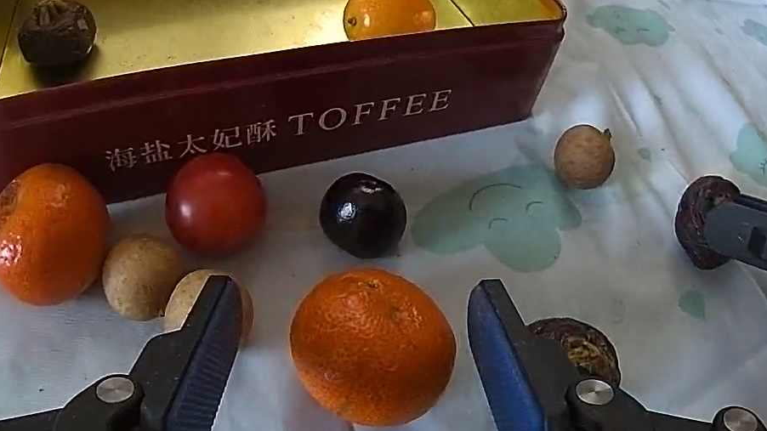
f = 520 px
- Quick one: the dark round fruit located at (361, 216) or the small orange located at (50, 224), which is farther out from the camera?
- The dark round fruit.
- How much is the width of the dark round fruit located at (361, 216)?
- Approximately 27 mm.
